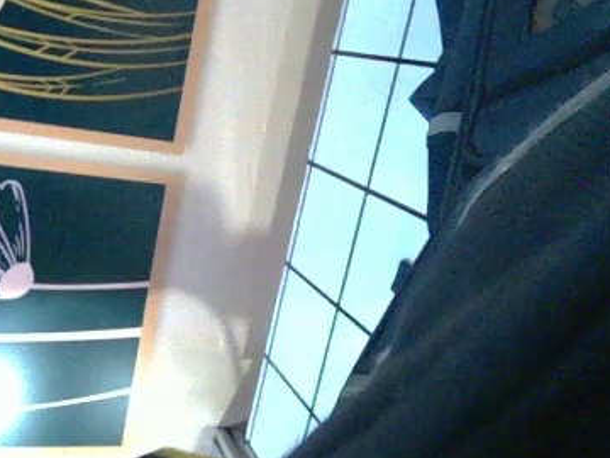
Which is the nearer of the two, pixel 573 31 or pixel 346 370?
pixel 573 31

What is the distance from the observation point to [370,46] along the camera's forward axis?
0.555 m

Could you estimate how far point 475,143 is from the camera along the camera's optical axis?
0.343 m

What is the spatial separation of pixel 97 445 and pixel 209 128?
37.1 cm

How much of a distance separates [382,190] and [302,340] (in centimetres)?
16.9

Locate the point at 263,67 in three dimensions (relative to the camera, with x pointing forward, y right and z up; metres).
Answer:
(0.661, -0.042, 0.158)

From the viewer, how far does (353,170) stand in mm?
562

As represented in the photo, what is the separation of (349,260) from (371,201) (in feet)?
0.178

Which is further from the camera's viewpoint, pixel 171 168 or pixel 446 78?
pixel 171 168

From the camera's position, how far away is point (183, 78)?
63.3 centimetres

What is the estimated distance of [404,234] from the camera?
494 millimetres

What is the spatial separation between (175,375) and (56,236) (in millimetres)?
211

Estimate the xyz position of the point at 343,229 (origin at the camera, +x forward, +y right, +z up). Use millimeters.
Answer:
(567, 30, -1)

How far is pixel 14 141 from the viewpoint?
0.583 m

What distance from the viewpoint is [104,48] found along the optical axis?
59.4 cm

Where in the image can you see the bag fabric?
(551, 346)

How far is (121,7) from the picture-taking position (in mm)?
589

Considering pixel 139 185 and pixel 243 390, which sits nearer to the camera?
pixel 139 185
